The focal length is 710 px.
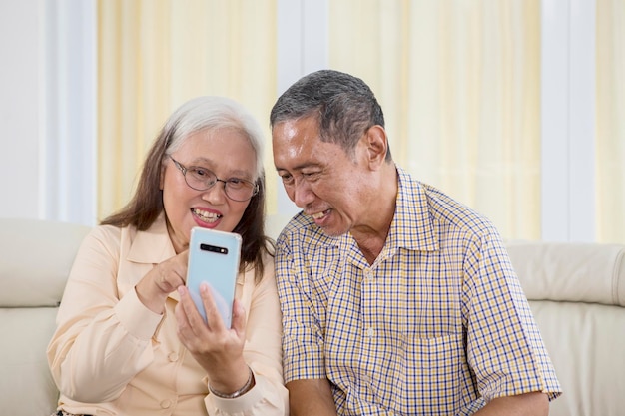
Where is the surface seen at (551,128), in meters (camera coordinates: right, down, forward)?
(1.09, -0.36, 3.23)

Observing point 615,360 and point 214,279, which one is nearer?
point 214,279

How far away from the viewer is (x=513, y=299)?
145cm

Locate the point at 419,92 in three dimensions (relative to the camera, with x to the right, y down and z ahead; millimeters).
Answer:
(501, -541, 3303)

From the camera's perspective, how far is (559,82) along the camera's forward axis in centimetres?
322

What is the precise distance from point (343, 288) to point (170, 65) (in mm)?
2159

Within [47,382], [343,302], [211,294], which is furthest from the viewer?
[47,382]

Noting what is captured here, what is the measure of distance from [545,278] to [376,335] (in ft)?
2.31

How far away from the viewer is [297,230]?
1.81 m

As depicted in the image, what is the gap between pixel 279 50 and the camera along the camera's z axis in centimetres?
341

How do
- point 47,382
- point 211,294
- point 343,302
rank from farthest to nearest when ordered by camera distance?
point 47,382 → point 343,302 → point 211,294

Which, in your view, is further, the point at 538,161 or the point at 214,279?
the point at 538,161

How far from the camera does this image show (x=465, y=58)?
3283mm

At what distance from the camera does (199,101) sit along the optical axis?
174 cm

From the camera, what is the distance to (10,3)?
10.6ft

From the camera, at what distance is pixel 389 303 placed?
5.27 ft

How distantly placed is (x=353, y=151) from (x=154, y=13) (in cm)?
225

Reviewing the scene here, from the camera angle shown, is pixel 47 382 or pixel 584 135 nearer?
pixel 47 382

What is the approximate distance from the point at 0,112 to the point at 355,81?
224 centimetres

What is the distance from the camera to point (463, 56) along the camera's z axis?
10.8 feet

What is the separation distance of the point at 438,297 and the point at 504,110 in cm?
192

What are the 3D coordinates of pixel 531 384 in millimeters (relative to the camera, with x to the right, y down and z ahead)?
(431, 347, 1391)

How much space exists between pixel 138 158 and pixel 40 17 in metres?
0.79
